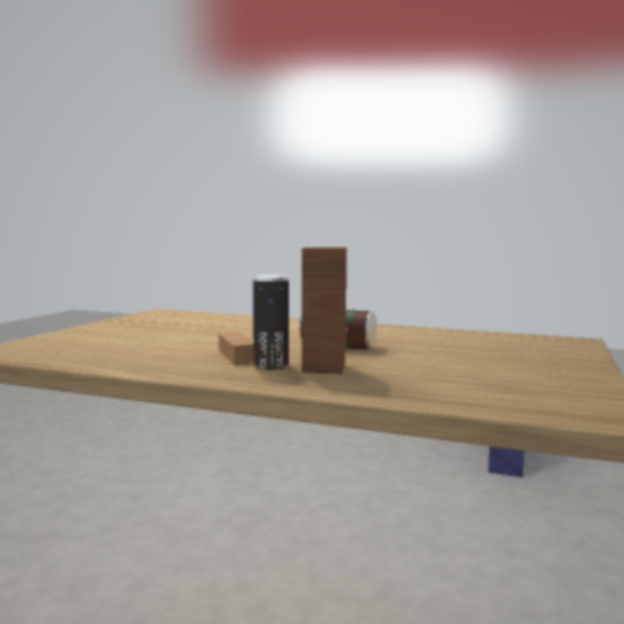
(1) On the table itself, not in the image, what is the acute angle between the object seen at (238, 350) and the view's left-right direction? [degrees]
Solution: 69°.
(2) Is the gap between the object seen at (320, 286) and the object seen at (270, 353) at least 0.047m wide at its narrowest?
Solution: Nope.
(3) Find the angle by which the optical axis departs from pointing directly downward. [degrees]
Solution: 81°.
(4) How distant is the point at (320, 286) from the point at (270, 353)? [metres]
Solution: 0.121m.
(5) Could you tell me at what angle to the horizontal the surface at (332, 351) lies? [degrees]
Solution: 90°.
